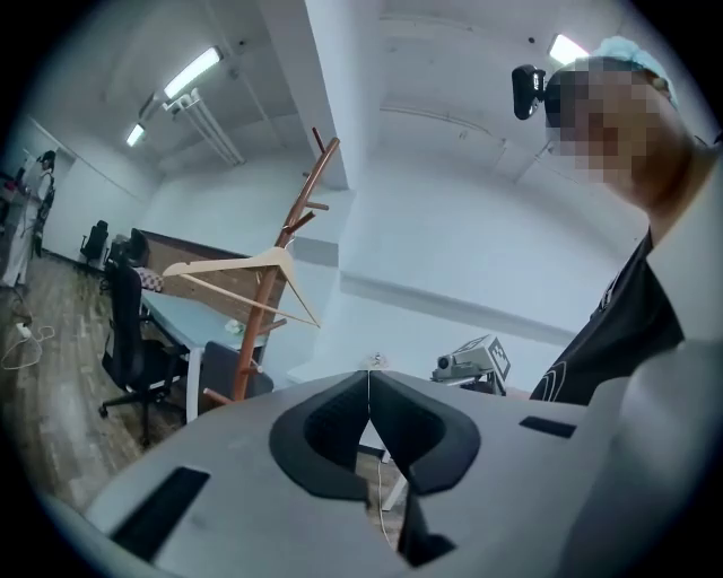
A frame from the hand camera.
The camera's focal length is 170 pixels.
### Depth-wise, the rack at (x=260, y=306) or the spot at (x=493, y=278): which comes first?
the rack at (x=260, y=306)

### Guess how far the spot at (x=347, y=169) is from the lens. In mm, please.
around 1144 millimeters

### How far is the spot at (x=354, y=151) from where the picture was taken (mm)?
around 1157 millimeters

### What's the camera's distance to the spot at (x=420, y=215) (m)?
around 1.409 meters

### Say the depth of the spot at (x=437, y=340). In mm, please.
around 1294 millimeters

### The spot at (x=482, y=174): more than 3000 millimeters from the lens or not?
no

